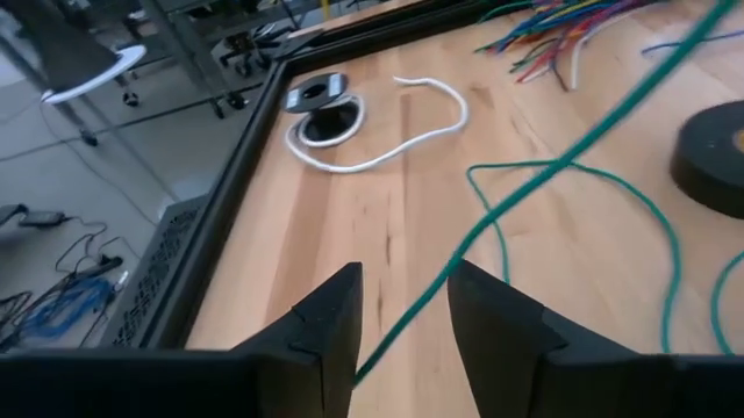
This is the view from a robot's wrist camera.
**The black flat-flanged spool near [706, 168] is to the right of the end effector, true?**
Yes

**How far ahead of your fingertips is the black flat-flanged spool near [706, 168], counting only the way the gripper faces? In centimetres, please.**
8.5

**Up or down, in the image from the gripper's camera, to point the fingers at the black flat-flanged spool near [706, 168]?**
up

